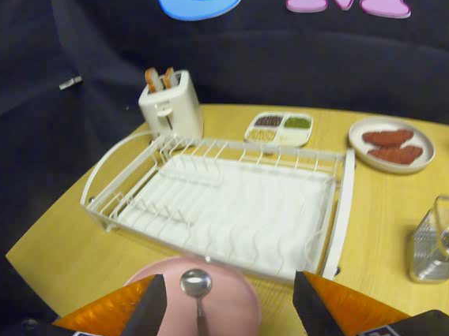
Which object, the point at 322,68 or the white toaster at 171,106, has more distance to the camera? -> It's the point at 322,68.
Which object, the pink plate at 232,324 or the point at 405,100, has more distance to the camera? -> It's the point at 405,100.
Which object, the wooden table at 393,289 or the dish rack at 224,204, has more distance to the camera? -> It's the dish rack.
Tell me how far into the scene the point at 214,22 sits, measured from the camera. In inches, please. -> Close to 25.2 inches.
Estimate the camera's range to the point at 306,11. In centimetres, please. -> Approximately 53.4 centimetres.
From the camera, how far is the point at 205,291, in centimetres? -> The depth is 30.5 centimetres.
